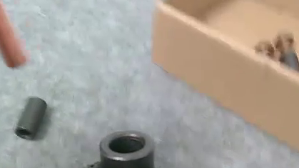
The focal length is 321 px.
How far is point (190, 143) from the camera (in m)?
0.281
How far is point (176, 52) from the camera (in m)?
0.305
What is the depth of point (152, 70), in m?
0.331
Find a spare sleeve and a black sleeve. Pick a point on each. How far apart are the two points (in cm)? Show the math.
Spare sleeve: pixel (31, 118), depth ≈ 26.6 cm
Black sleeve: pixel (126, 162), depth ≈ 11.1 cm
Offset across the image ≈ 9.0 cm
Depth offset = 26.6 - 11.1 = 15.5 cm
Total distance = sqrt(offset across the image^2 + depth offset^2) = sqrt(9.0^2 + 15.5^2) = 17.9 cm
